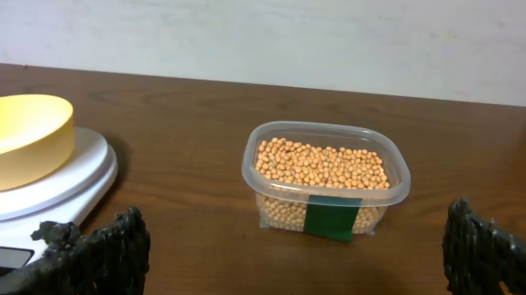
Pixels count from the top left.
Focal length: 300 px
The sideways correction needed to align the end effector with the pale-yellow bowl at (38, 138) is 8.5in left.
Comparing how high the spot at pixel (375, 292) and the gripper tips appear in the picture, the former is lower.
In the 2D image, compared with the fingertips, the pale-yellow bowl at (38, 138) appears higher.
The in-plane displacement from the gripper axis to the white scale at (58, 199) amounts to 8.3in left and 3.7in down.
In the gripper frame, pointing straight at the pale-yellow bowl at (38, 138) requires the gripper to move down.
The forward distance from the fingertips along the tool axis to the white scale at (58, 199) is 5.6in.
